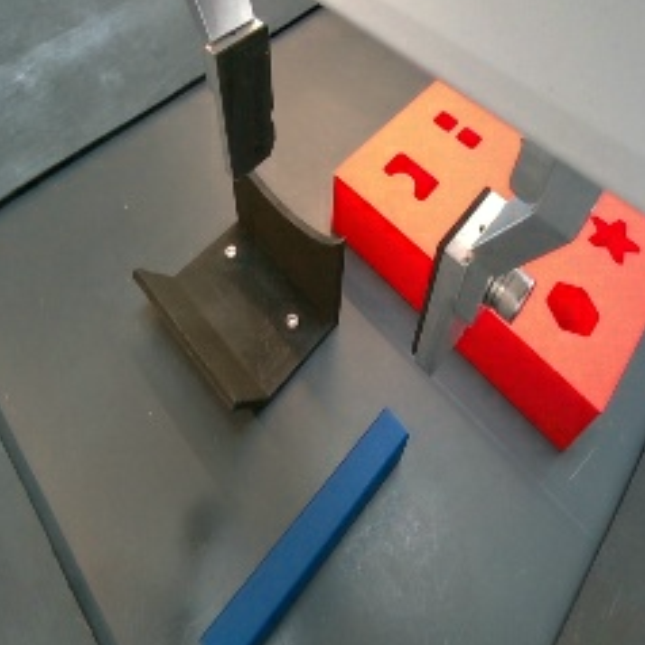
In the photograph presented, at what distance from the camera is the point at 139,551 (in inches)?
10.45

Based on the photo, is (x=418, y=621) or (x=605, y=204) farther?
(x=605, y=204)

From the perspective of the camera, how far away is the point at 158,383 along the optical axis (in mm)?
317

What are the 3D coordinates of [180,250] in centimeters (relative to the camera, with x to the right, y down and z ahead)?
(-12.7, -4.8, 37.3)

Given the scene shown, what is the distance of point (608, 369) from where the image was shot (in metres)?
0.28

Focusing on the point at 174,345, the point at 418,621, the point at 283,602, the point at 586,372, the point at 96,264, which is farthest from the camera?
the point at 96,264

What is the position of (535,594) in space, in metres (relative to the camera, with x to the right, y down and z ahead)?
(0.132, 0.127, 0.264)

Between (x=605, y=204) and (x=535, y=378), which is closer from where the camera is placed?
(x=535, y=378)

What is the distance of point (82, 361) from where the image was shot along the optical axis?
32.2 cm

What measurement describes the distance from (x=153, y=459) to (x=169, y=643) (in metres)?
0.09

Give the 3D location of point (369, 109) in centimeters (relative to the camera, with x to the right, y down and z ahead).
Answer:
(5.3, -17.8, 47.0)

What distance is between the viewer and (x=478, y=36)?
6.8 centimetres

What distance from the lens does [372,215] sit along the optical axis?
13.33 inches

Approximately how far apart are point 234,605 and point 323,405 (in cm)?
12.2

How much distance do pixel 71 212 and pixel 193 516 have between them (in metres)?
0.26

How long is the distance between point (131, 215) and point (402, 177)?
248mm

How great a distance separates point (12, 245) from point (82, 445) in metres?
0.18

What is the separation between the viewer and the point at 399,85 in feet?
1.61

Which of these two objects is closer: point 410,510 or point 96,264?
point 410,510

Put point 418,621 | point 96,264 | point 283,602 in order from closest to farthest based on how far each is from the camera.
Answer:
point 283,602, point 418,621, point 96,264

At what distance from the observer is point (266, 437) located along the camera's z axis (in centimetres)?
30.1

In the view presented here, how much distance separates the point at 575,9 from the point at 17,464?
352mm

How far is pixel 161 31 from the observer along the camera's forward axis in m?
0.45
